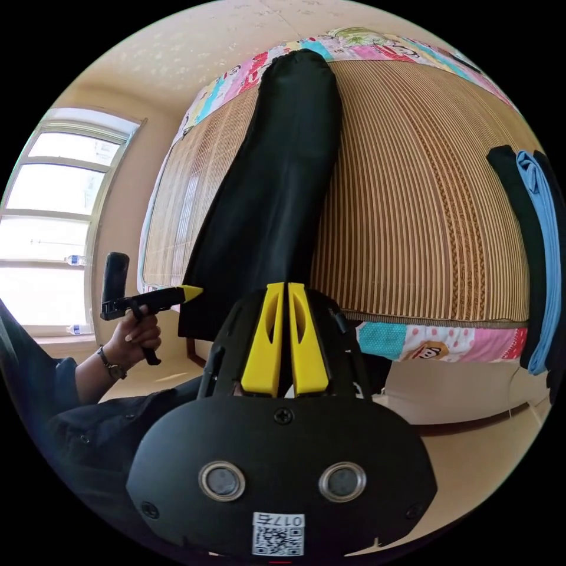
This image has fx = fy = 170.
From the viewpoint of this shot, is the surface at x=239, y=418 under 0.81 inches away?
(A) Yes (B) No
(B)
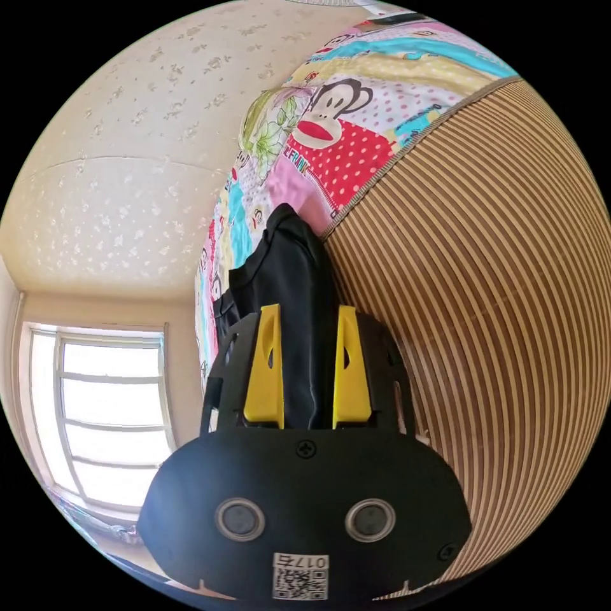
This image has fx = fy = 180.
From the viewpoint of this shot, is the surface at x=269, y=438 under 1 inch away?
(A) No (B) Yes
(A)
